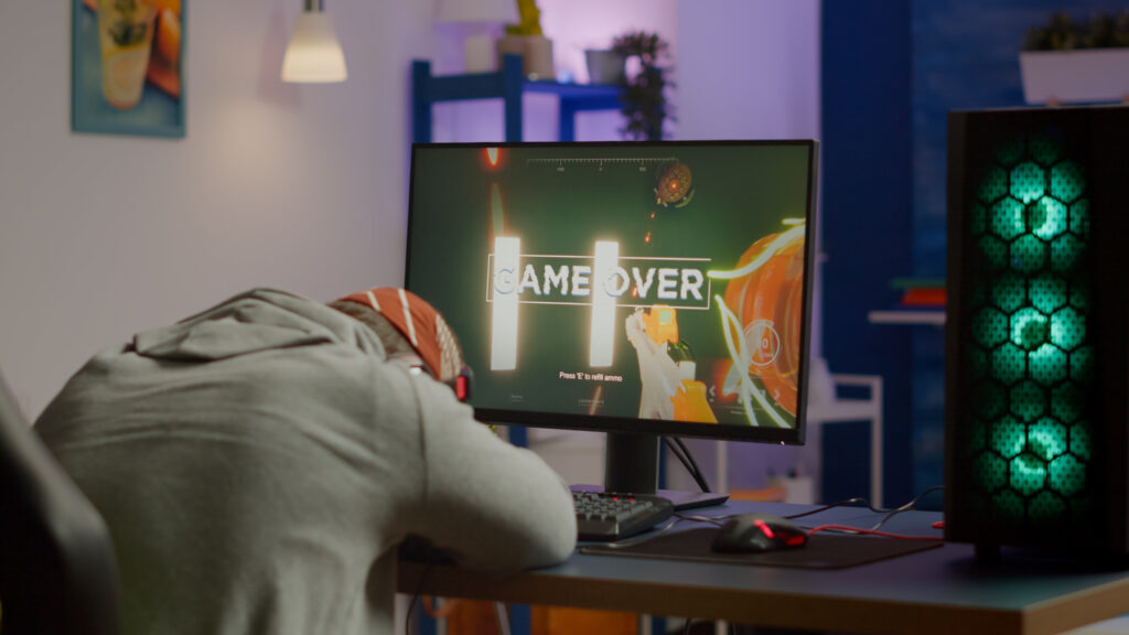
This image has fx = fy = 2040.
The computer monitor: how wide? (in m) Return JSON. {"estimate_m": 0.55}
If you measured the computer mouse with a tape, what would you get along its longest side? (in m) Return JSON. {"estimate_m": 0.11}
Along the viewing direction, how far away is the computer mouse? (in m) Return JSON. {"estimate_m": 2.40}
